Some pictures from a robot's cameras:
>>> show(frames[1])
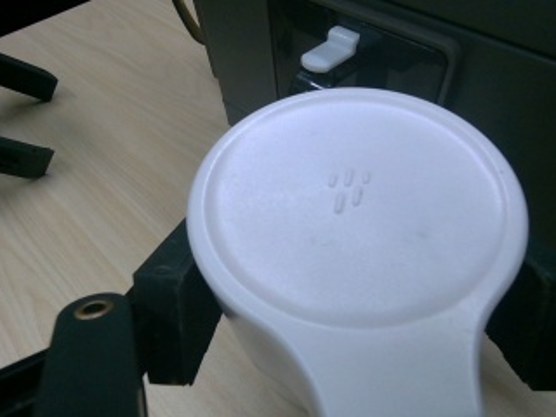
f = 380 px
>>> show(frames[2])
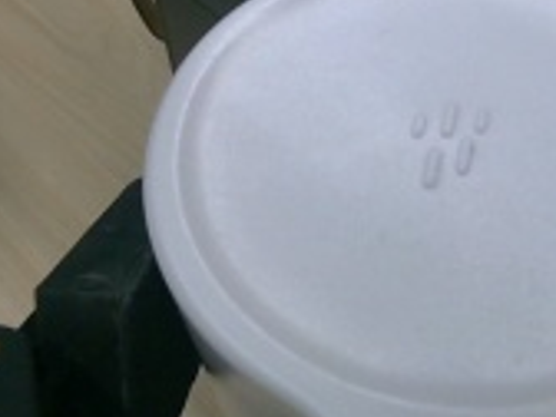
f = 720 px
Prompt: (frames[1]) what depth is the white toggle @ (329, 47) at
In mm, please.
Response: 132

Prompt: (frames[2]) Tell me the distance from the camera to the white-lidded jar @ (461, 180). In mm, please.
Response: 73

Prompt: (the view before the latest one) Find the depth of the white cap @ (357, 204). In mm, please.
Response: 72

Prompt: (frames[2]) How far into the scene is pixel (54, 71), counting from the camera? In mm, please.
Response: 413

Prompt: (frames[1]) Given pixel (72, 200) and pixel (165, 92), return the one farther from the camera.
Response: pixel (165, 92)

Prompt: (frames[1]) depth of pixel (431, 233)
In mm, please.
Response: 66

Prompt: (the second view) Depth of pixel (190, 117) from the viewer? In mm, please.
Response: 80

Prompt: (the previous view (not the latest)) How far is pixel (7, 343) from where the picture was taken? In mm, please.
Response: 200

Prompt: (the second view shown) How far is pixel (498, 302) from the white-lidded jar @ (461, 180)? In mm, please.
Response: 14

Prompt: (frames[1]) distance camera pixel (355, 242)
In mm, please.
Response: 67

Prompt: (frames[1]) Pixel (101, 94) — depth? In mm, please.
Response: 329

